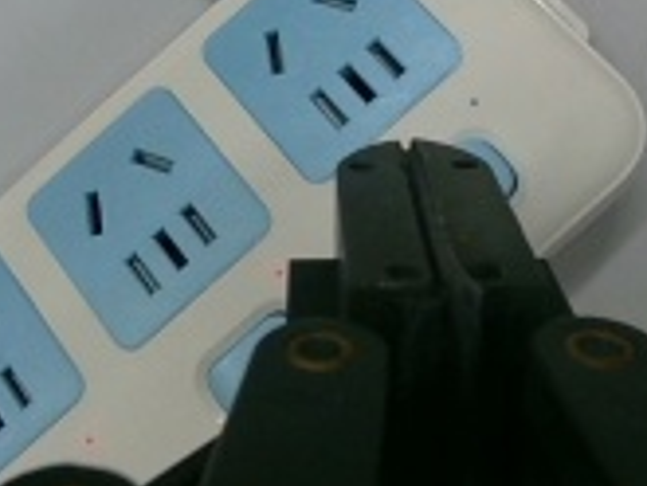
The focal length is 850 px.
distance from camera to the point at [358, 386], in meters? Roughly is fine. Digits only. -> 0.07
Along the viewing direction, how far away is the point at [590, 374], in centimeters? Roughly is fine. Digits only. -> 7
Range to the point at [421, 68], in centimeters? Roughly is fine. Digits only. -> 14
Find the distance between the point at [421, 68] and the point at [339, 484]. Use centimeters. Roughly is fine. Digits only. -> 9
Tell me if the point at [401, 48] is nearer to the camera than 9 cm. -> No.
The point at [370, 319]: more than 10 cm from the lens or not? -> No.
